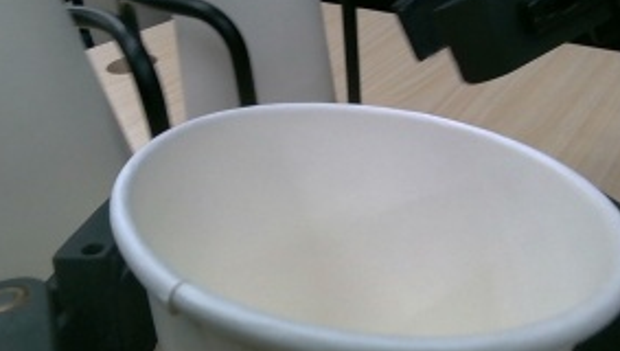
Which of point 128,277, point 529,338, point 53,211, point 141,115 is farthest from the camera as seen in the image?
point 141,115

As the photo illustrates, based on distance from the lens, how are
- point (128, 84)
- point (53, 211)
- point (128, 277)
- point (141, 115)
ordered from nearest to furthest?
point (128, 277) < point (53, 211) < point (141, 115) < point (128, 84)

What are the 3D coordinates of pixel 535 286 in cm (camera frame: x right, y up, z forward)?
(3.8, -1.9, 8.2)

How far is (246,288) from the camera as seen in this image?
101 mm

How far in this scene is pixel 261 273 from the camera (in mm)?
105

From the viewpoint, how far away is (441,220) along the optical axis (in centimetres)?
10.2

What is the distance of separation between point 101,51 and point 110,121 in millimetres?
414

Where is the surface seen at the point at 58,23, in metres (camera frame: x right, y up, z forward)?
(-0.063, 0.038, 0.115)

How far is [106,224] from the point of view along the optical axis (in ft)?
0.258

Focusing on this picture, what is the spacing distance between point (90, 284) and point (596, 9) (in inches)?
5.34

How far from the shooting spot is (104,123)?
13.1 centimetres

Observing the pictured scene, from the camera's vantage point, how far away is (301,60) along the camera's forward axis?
0.596 ft

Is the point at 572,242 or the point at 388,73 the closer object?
the point at 572,242

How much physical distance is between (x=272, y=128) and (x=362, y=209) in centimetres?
2.9

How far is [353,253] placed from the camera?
0.113 m

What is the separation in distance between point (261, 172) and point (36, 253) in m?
0.067

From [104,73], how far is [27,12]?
14.60 inches

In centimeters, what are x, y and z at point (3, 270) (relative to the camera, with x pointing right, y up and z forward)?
(-7.9, -2.4, 12.0)

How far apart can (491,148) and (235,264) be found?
5.7 cm

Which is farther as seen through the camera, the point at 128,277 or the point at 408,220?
the point at 408,220

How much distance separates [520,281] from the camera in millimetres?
86

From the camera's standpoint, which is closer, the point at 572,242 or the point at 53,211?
the point at 572,242

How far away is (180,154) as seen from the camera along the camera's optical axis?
0.088 meters
